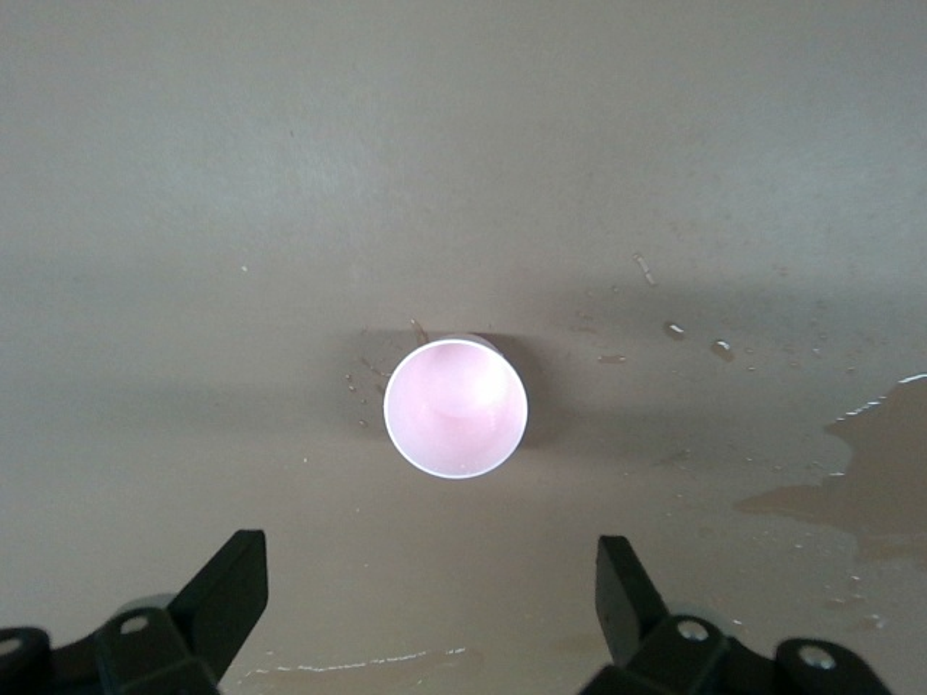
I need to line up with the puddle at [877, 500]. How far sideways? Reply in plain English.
Measured sideways from the fingers, the position of the puddle at [877, 500] is 29.6 centimetres to the right.
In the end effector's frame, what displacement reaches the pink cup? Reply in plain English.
From the current fingertip position, the pink cup is reached by moving 0.1 centimetres to the right, 0.8 centimetres up and 22.0 centimetres forward.
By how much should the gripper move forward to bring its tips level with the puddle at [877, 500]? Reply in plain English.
Measured along the approach axis, the fingertips are short of the puddle at [877, 500] by 22.0 centimetres.
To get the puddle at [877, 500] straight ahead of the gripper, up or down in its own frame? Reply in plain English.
For pointing at the puddle at [877, 500], the required vertical shift in the gripper frame is down.
